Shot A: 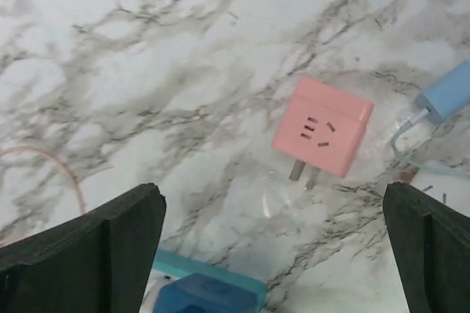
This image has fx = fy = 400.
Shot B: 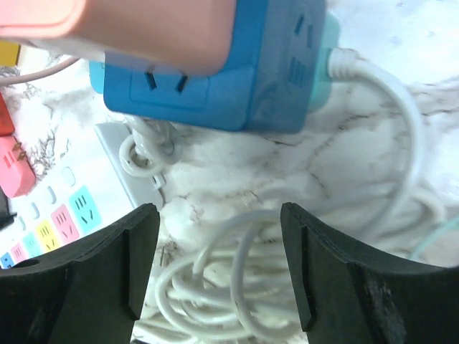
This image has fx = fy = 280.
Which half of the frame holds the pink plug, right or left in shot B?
left
